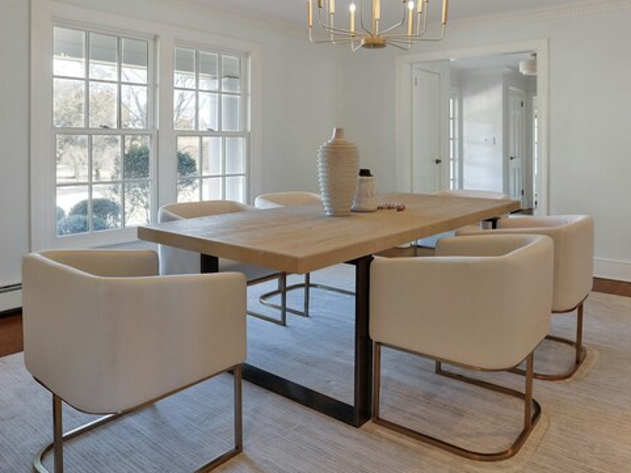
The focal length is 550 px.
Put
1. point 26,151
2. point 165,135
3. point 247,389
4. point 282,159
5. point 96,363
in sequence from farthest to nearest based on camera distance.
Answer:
1. point 282,159
2. point 165,135
3. point 26,151
4. point 247,389
5. point 96,363

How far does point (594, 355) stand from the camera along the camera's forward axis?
2.76 metres

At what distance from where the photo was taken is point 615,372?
2545 mm

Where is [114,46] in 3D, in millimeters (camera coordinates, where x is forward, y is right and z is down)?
(4075, -1467, -1397)

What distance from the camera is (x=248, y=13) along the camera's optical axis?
15.6 ft

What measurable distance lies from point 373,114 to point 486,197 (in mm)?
2288

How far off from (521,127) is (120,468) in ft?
27.8

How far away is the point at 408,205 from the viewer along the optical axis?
308 cm

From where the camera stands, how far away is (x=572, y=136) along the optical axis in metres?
4.47

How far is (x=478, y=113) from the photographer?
8406 mm

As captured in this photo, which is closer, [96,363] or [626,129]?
[96,363]

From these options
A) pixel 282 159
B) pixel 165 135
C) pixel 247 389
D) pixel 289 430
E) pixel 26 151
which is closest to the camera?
pixel 289 430

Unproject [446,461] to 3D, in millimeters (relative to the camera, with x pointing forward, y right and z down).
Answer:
(1849, 448, 767)

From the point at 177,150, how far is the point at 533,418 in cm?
341

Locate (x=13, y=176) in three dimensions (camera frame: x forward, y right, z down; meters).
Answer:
(3.61, -1.93, -0.39)

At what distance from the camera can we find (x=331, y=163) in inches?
95.9

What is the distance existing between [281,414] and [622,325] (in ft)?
7.34

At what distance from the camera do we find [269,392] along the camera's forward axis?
2.42m

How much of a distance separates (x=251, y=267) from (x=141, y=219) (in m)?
1.73

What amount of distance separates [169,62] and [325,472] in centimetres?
350

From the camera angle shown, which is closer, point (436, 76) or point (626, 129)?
point (626, 129)

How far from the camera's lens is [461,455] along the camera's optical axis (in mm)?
1873

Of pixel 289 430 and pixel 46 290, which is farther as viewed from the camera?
pixel 289 430
